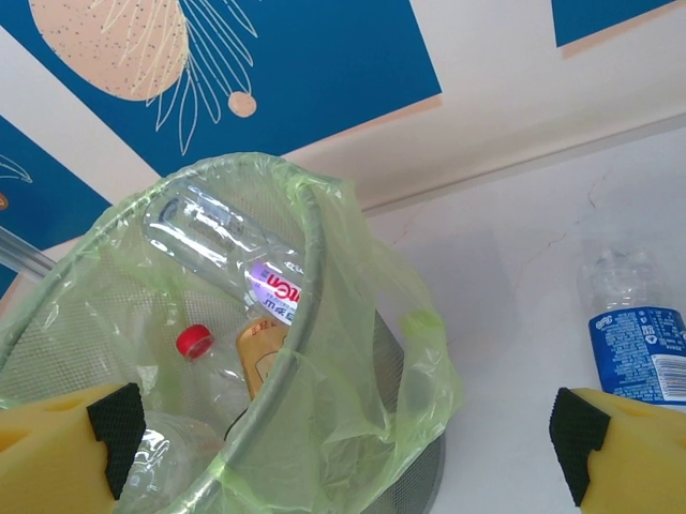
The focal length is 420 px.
### In comparison to the lime-green bag near (x=354, y=402), how is the bottle near (x=210, y=238) placed relative to the camera: closer or farther?
[a] closer [b] farther
[b]

### The gripper stays where it is. In which sideways direction in the picture should the bottle near (x=210, y=238) be moved to line up with it?
[a] left [b] right
[b]

### Which direction, right or left, would a robot push the lime-green bag near (x=354, y=402) to get it to the bottle near (x=210, y=238)?
[a] left [b] right
[a]

